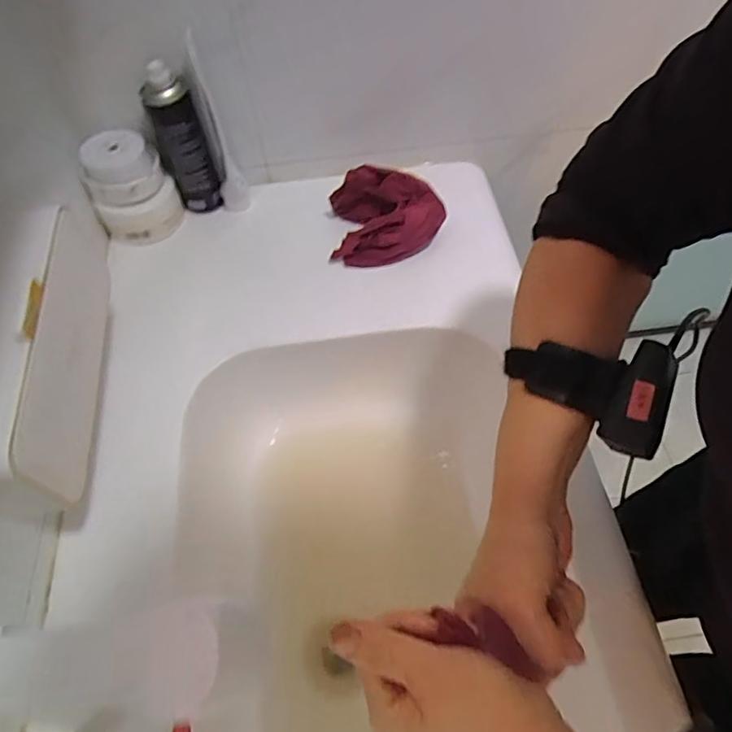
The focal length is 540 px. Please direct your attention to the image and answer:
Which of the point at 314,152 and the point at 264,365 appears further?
the point at 314,152

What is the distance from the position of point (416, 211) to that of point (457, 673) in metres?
0.473

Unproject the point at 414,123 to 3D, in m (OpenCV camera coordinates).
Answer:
(0.063, -0.315, 0.697)

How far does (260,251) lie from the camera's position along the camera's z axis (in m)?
0.666

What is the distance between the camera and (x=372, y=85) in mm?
640

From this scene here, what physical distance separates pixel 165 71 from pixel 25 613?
0.526 m

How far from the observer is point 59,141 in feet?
1.934

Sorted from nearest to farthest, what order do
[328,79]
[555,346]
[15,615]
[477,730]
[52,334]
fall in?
[477,730]
[555,346]
[15,615]
[52,334]
[328,79]

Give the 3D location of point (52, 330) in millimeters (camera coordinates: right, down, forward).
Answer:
(-299, -34, 512)

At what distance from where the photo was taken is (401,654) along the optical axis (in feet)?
0.859

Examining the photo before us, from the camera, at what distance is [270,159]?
2.280ft

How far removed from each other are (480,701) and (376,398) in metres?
0.399

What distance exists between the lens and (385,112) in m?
0.676

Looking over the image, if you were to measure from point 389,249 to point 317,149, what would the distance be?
0.189 meters

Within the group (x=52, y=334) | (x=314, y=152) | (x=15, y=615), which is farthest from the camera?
(x=314, y=152)

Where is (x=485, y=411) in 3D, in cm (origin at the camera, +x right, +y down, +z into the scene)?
(14.5, 5.6, 65.3)

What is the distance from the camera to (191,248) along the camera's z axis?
63.8cm

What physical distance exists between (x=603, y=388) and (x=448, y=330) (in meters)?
0.268

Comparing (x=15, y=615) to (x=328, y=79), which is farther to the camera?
(x=328, y=79)

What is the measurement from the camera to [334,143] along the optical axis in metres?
0.693

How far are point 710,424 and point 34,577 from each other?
53.6 centimetres

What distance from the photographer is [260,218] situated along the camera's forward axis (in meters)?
0.688

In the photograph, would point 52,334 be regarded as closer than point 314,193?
Yes
